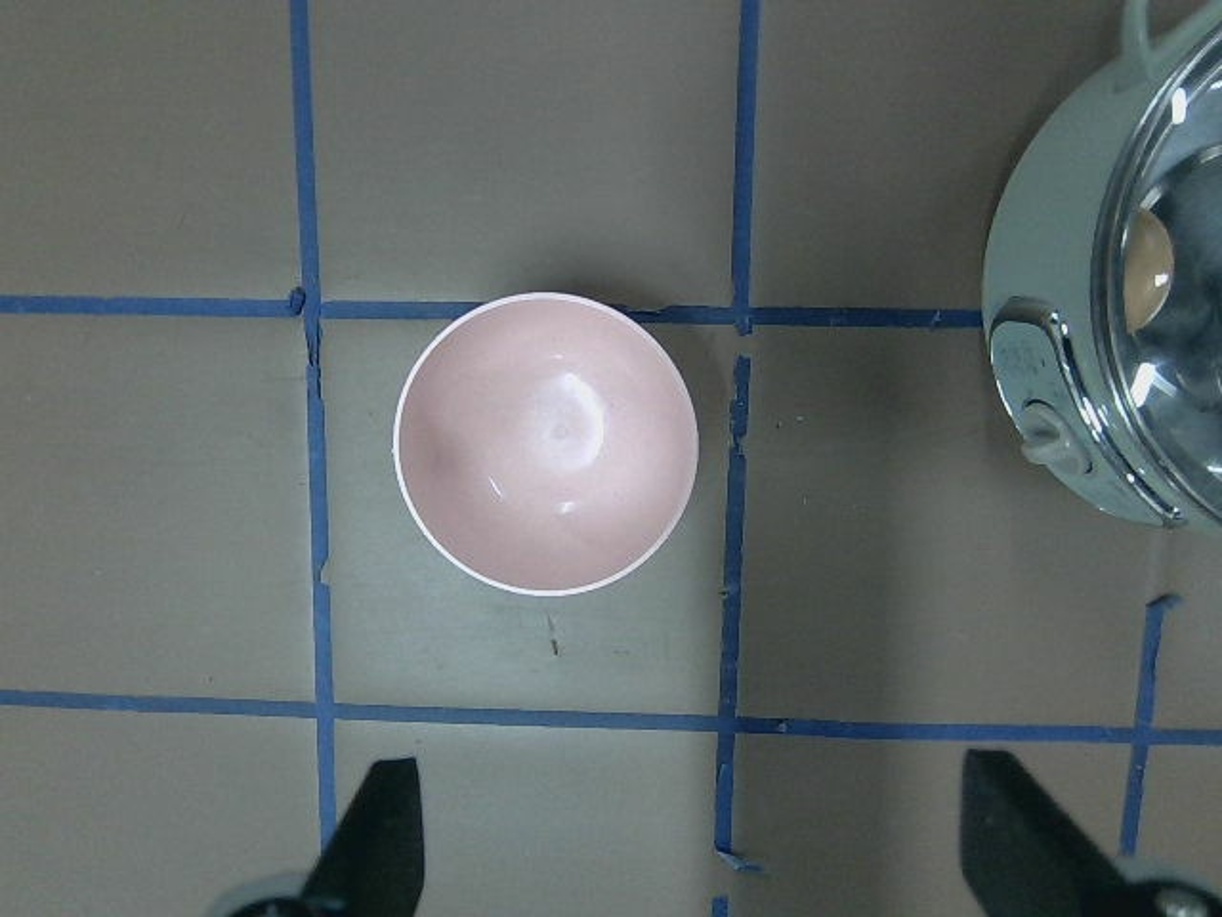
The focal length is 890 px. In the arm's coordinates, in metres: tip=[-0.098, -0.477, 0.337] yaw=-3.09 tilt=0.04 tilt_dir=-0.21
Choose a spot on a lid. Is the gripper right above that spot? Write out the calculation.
Lid: at (1159, 228)
Going straight down, the gripper lands at: (665, 521)
Gap right in the image ≈ 0.229 m
Gap up in the image ≈ 0.133 m
Image right, in the arm's axes = (cos(yaw), sin(yaw)) = (cos(-3.09), sin(-3.09)) = (-0.999, -0.052)
Image up, in the arm's axes = (-sin(yaw), cos(yaw)) = (0.052, -0.999)
Move = gap right · image right + gap up · image up = 0.229 · (-0.999, -0.052) + 0.133 · (0.052, -0.999) = (-0.222, -0.145) m
Goal = tip + move = (-0.098, -0.477) + (-0.222, -0.145) = (-0.320, -0.622) m
Length of the move = √((-0.222)² + (-0.145)²) = 0.265 m
Lined up (within 0.02 m)? 0.265 ≥ 0.02, so no
